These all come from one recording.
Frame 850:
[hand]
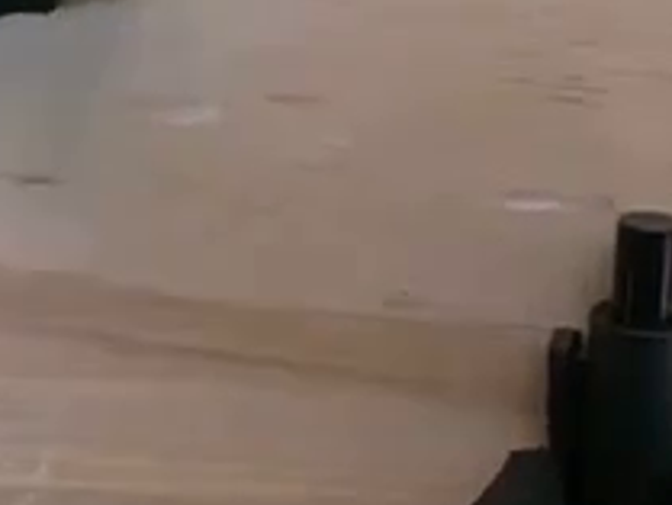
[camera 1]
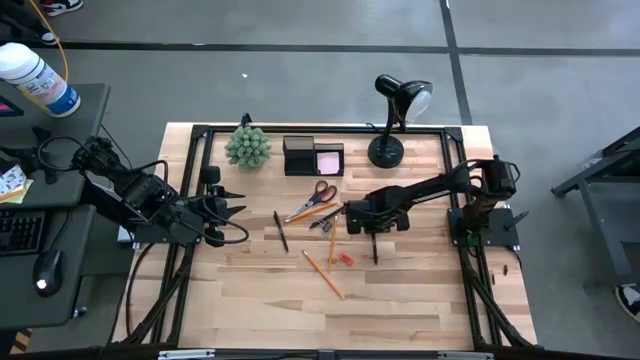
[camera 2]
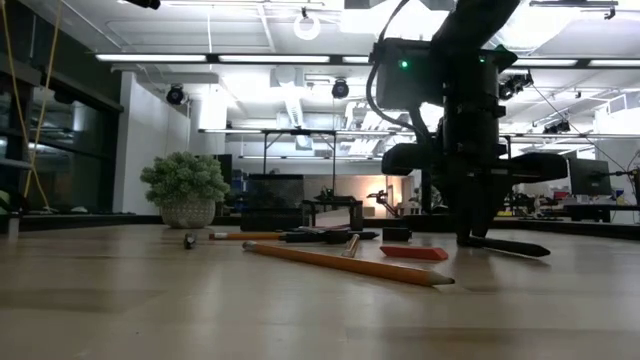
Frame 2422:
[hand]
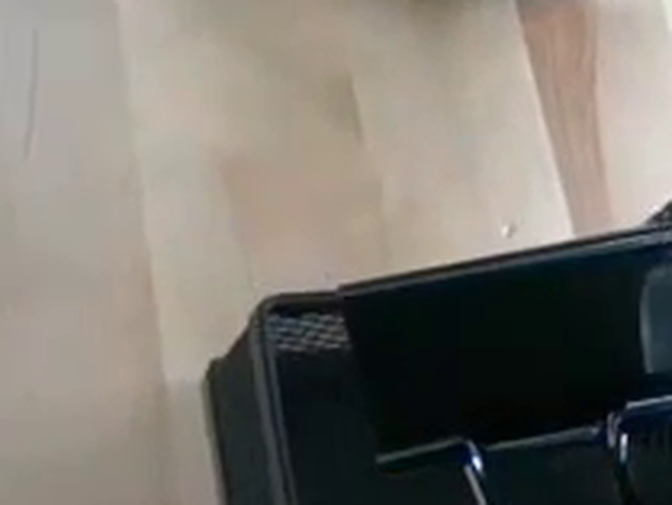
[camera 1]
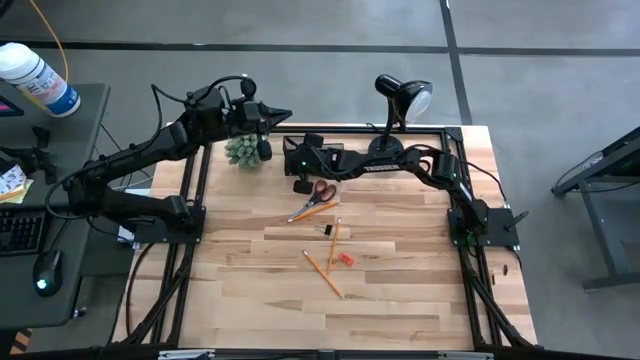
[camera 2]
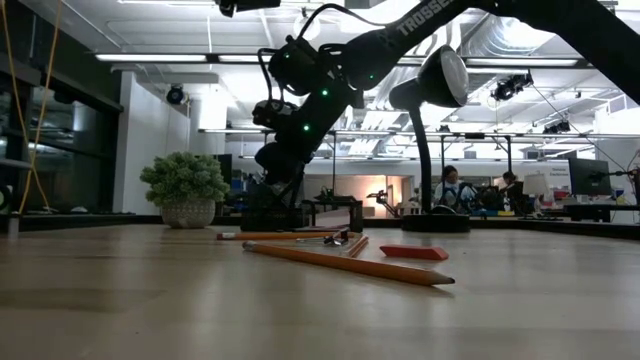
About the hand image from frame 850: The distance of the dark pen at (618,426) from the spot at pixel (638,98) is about 0.030 meters.
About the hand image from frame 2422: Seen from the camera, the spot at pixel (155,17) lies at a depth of 0.202 meters.
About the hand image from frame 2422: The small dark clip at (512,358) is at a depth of 0.106 meters.
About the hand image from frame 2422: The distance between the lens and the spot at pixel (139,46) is 0.199 meters.
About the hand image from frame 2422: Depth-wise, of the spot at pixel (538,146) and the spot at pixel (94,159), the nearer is the spot at pixel (94,159).
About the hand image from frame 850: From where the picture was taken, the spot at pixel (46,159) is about 0.106 meters away.
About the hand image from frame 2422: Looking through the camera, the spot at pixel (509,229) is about 0.210 meters away.
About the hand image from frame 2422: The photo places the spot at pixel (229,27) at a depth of 0.206 meters.
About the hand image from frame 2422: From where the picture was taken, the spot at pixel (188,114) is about 0.196 meters away.
